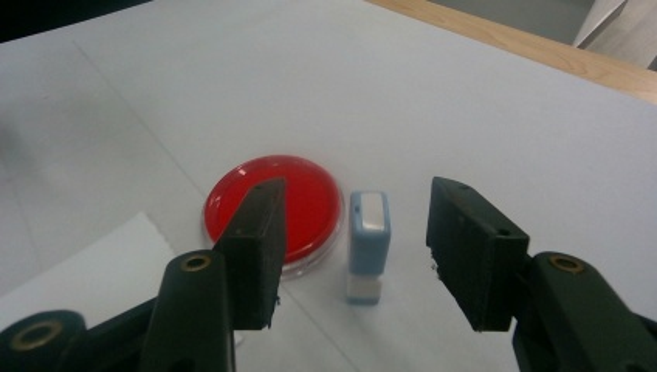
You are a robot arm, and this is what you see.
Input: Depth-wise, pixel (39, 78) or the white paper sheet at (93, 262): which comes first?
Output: the white paper sheet at (93, 262)
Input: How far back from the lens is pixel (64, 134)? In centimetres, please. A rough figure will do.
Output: ~26 cm
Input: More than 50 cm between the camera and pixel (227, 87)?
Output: no
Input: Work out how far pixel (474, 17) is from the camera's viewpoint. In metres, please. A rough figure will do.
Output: ~0.42 m
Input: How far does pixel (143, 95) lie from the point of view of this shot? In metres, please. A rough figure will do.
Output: ~0.29 m
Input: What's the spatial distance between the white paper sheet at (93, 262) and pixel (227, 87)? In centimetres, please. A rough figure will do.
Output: ~18 cm
